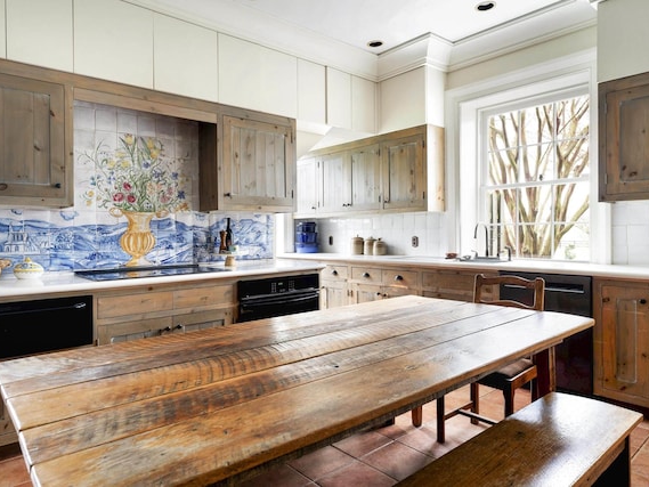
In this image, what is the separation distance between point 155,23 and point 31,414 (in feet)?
9.33

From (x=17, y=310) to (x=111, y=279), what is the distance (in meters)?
0.51

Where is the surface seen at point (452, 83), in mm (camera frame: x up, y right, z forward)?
(1544, 1233, 4290)

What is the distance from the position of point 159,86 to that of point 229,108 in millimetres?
565

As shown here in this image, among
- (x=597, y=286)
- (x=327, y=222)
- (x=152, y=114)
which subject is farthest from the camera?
(x=327, y=222)

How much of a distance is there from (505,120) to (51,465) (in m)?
4.31

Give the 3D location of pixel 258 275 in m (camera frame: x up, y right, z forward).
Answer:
(-0.24, -0.49, 3.27)

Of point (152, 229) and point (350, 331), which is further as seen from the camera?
point (152, 229)

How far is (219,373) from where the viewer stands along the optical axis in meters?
1.25

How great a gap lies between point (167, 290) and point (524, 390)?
8.41 ft

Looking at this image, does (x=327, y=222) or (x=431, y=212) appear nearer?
(x=431, y=212)

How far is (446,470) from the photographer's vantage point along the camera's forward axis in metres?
1.29

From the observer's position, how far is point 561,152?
12.4ft

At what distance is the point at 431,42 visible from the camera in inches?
156

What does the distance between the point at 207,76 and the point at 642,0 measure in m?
2.98

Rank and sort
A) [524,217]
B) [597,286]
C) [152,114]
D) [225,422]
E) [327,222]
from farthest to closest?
[327,222] > [524,217] > [152,114] > [597,286] > [225,422]

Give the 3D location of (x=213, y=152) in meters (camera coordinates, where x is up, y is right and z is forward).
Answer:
(0.71, -0.87, 3.43)

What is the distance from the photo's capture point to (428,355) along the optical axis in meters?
1.43

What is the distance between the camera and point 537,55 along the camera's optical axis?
3.68m

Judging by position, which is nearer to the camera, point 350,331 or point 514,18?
point 350,331

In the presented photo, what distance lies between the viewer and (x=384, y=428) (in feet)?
8.43

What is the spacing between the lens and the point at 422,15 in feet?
11.6

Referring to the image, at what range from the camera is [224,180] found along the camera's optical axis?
341 cm
